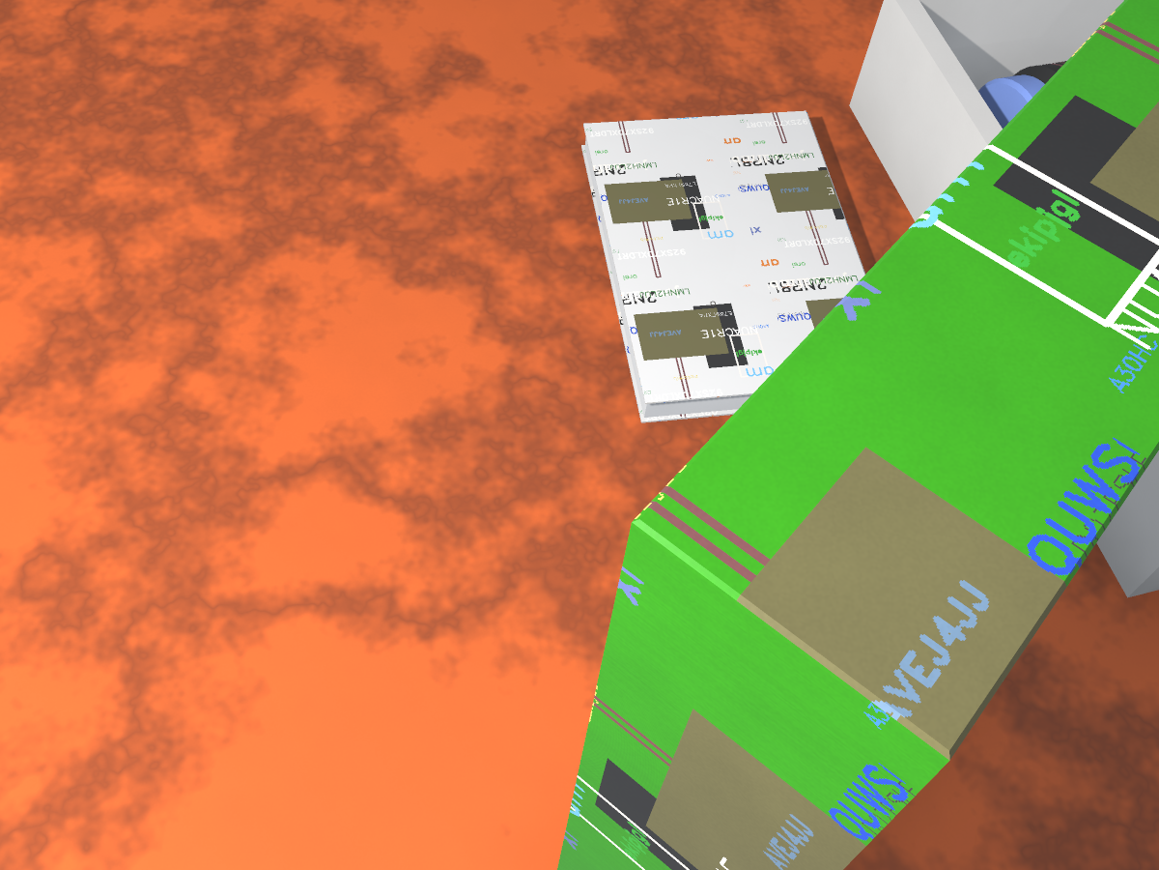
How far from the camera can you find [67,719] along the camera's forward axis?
0.456m

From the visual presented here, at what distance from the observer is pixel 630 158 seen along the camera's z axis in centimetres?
61.2

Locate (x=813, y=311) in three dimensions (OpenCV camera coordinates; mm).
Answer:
(107, -56, 566)

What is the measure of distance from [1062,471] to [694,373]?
13.68 inches

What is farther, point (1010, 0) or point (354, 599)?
point (1010, 0)

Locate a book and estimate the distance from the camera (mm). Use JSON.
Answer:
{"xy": [716, 251], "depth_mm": 582}

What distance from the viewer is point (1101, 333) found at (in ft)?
0.702

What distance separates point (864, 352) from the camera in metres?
0.208

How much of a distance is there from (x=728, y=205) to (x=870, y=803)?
438mm

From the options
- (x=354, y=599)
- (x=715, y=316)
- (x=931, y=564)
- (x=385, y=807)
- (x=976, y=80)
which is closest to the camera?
(x=931, y=564)

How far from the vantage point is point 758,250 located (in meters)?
0.584

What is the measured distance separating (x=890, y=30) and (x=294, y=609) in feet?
1.300

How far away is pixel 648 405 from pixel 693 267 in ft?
0.259

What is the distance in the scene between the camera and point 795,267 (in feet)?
1.904

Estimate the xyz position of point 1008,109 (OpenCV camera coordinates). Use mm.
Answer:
(199, -150, 574)

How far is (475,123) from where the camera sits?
640 millimetres

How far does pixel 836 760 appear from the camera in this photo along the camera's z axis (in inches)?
7.64

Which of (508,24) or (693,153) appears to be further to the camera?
(508,24)
